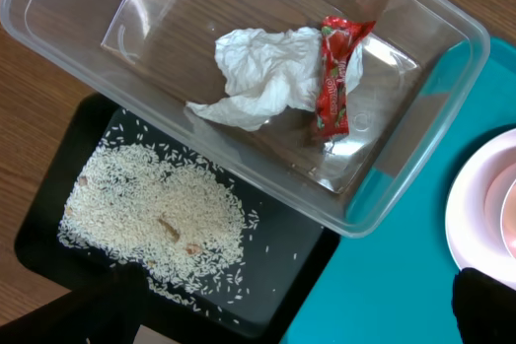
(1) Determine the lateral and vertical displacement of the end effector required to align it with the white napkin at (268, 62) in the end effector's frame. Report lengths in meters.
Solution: Left: 0.029 meters; up: 0.032 meters.
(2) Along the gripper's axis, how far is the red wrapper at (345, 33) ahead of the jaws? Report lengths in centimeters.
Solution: Approx. 25.4 centimeters.
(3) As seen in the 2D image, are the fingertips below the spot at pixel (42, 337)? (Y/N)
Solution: N.
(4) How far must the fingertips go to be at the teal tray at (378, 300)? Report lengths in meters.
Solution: Approx. 0.294 meters.
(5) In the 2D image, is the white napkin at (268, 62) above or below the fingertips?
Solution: Above.
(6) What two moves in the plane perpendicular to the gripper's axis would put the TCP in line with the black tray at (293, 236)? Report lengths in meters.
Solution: Left: 0.009 meters; down: 0.144 meters.
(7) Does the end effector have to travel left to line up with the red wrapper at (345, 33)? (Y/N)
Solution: N.
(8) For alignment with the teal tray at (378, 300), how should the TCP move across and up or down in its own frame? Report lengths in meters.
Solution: Right: 0.084 meters; down: 0.215 meters.
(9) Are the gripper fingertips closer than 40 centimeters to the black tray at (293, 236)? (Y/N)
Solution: Y.
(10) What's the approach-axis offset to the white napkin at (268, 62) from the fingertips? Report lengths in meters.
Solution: Approx. 0.220 meters.
